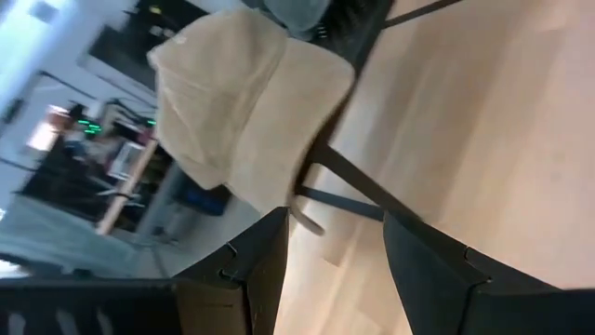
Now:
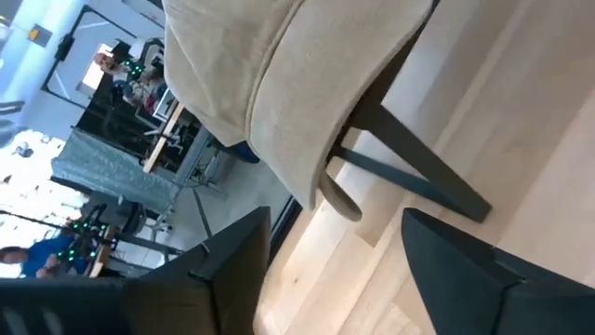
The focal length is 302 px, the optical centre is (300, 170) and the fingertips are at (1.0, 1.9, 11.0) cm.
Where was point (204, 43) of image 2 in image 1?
[196, 108]
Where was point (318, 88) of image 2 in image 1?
[284, 138]
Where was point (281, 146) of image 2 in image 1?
[259, 176]
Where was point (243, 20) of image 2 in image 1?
[225, 91]
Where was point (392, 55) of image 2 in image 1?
[331, 114]
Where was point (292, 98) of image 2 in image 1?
[266, 143]
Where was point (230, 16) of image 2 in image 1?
[216, 89]
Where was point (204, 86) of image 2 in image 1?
[194, 139]
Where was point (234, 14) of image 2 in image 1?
[219, 87]
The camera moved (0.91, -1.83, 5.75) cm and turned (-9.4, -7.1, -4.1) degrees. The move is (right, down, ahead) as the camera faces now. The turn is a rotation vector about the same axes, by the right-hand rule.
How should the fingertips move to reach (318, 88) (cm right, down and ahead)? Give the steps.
Match in image 1: (284, 138)
Lens distortion: small
With the camera's turn undone = (284, 138) rotated by (9.4, 7.1, 4.1) degrees = (326, 87)
Disparity in x = 326 - 318 = 8 px, too small to triangulate
Depth by eye ~ 15.4 cm
Right of the camera = (x - centre x) * depth / focal length = (318 - 300) * 15.4 / 302 = 0.9 cm
Down from the camera = (y - centre y) * depth / focal length = (88 - 170) * 15.4 / 302 = -4.2 cm
From the fingertips = (right, down, depth) - fingertips = (0.9, -4.2, 15.4) - (1.0, 1.9, 11.0) = (-0.1, -6.1, 4.4) cm
Between the fingers? no
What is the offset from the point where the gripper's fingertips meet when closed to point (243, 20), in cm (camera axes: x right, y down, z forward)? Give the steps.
Match in image 1: (225, 91)
Lens distortion: small
With the camera's turn undone = (225, 91) rotated by (9.4, 7.1, 4.1) degrees = (268, 33)
Disparity in x = 268 - 243 = 25 px
Pixels from centre = 268 - 300 = -32 px
Depth = (focal length * move right - pixels from centre * move ahead) / disparity = (302 * 0.91 - (-32) * 5.75) / 25 = (274.82 - (-184)) / 25 = 458.82 / 25 = 18.4 cm
Right of the camera = (x - centre x) * depth / focal length = (243 - 300) * 18.4 / 302 = -3.5 cm
Down from the camera = (y - centre y) * depth / focal length = (20 - 170) * 18.4 / 302 = -9.1 cm
From the fingertips = (right, down, depth) - fingertips = (-3.5, -9.1, 18.4) - (1.0, 1.9, 11.0) = (-4.5, -11.0, 7.4) cm
Between the fingers? no
